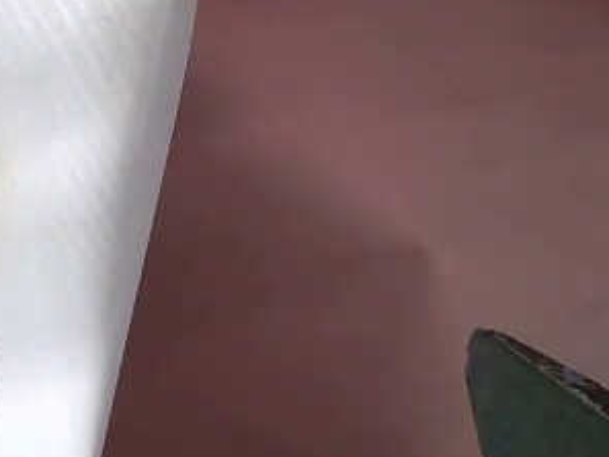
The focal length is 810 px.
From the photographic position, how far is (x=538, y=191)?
10.87 inches

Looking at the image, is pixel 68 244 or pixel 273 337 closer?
pixel 68 244

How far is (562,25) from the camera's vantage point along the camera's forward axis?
0.838 feet

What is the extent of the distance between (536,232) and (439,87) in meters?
0.065

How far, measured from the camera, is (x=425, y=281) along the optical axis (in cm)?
27.9

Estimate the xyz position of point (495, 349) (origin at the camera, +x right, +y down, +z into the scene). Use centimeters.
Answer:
(3.2, 2.0, 13.7)

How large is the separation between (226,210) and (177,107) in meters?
0.036

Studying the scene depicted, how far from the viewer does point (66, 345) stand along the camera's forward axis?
0.846 feet

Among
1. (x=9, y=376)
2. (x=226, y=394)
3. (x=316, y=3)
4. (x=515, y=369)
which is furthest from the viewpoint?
(x=226, y=394)

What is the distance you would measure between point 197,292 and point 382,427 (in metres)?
0.091

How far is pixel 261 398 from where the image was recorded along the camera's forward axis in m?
0.282

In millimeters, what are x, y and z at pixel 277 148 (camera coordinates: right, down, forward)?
(-9, -24, 247)

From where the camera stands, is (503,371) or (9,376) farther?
(9,376)

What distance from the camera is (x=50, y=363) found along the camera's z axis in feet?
0.849

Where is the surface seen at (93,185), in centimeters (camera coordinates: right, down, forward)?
(-6.4, -1.3, 24.0)

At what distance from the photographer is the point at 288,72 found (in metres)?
0.239

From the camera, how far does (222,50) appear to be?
0.232 m

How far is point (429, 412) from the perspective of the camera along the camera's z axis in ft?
0.988

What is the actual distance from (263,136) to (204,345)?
0.074m

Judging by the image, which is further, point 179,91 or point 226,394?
point 226,394

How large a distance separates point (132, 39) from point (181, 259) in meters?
0.070

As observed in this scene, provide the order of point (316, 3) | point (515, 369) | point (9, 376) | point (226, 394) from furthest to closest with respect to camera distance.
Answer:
point (226, 394) > point (9, 376) > point (316, 3) > point (515, 369)

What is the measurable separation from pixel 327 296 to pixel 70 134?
9.9 centimetres
